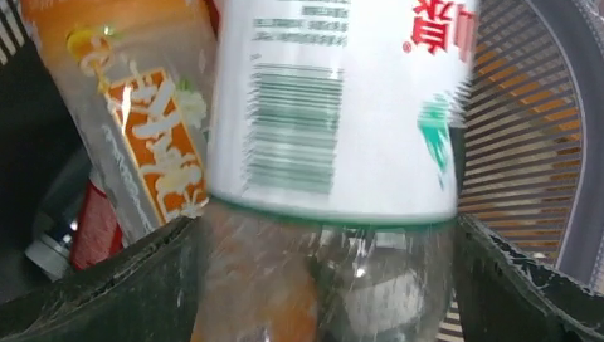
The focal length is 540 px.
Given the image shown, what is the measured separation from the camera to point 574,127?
9.34 inches

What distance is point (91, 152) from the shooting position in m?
0.209

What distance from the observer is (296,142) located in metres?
0.113

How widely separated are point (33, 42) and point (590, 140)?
0.781 feet

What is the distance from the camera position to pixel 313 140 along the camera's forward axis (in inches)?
4.40

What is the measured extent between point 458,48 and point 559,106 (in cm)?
15.5

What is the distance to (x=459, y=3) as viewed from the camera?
0.114 meters

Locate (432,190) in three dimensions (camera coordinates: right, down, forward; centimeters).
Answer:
(2.8, 0.4, 11.6)

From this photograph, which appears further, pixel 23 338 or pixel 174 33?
pixel 174 33

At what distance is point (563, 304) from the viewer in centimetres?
8.2

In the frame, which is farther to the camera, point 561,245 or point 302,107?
point 561,245

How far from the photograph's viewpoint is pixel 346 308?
117 mm

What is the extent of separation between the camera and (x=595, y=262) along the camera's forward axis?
0.201 m

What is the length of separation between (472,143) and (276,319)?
21.6 centimetres

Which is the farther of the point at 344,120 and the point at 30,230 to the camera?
the point at 30,230

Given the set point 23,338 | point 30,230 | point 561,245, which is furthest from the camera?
point 30,230

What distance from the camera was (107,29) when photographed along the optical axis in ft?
0.616

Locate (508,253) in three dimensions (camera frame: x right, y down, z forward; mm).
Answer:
(42, 17, 107)

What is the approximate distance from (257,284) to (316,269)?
1.4cm

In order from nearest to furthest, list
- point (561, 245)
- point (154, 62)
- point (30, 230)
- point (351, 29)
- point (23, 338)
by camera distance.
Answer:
point (23, 338) → point (351, 29) → point (154, 62) → point (561, 245) → point (30, 230)

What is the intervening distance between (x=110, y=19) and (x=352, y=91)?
0.113 meters

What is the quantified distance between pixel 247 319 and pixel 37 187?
0.298 meters

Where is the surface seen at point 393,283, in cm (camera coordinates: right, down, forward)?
(2.0, 2.4, 11.6)
